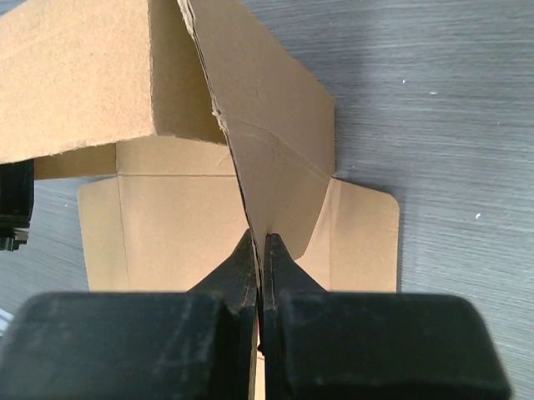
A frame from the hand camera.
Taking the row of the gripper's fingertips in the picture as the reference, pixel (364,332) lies below it.
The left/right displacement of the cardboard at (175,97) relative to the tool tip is 27 millimetres to the left.
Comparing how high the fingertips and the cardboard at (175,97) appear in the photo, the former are lower.
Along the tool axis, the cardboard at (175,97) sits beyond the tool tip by 9 millimetres.
